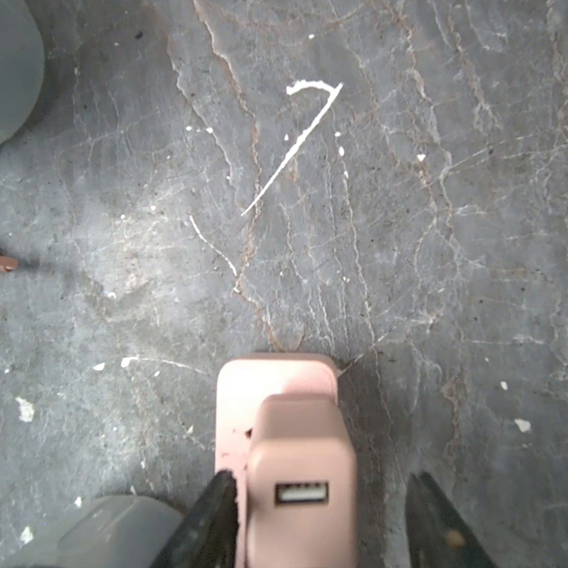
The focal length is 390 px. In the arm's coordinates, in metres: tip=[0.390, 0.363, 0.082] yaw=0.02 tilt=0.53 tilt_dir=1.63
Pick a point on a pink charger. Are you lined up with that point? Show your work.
Pink charger: at (301, 521)
Going straight down, the gripper lands at: (330, 488)
Offset right in the image ≈ -0.006 m
Offset up in the image ≈ 0.001 m
Image right, in the arm's axes = (cos(yaw), sin(yaw)) = (cos(0.02), sin(0.02)) = (1.000, 0.020)
Image up, in the arm's axes = (-sin(yaw), cos(yaw)) = (-0.020, 1.000)
Move = offset right × image right + offset up × image up = -0.006 × (1.000, 0.020) + 0.001 × (-0.020, 1.000) = (-0.006, 0.001) m
Goal = tip + move = (0.390, 0.363) + (-0.006, 0.001) = (0.384, 0.364) m
Length of the move = √((-0.006)² + 0.001²) = 0.006 m
Lined up (within 0.02 m)? 0.006 < 0.02, so yes
